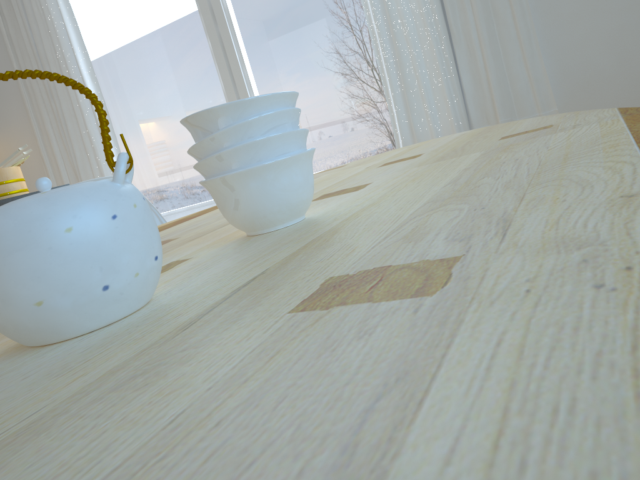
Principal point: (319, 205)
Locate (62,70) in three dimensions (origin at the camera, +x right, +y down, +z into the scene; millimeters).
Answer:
(-1724, -904, 3708)

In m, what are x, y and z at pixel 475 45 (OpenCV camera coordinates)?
(0.72, -0.74, 2.56)

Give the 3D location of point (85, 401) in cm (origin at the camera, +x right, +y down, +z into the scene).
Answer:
(-11, 10, 27)

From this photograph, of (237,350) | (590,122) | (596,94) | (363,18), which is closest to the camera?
(237,350)

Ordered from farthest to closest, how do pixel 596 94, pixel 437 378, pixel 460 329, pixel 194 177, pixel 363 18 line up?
1. pixel 194 177
2. pixel 363 18
3. pixel 596 94
4. pixel 460 329
5. pixel 437 378

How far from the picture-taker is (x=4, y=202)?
90.2 inches

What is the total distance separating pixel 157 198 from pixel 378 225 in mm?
3553

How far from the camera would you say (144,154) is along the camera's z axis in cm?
382

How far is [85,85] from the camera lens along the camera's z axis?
367 cm

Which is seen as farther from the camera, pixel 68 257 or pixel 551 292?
pixel 68 257

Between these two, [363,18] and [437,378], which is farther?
[363,18]

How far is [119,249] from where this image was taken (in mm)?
408

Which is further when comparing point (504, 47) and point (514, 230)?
point (504, 47)

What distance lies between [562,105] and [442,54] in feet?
1.97

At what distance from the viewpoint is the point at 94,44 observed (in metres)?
3.78

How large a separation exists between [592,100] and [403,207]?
2.28m

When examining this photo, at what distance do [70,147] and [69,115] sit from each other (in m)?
0.22

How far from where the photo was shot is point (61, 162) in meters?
3.93

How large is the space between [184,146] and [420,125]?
167 centimetres

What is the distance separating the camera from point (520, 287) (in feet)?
0.83

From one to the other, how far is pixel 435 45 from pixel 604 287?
253 cm

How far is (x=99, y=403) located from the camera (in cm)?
26

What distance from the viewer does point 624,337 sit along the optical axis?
0.18 m
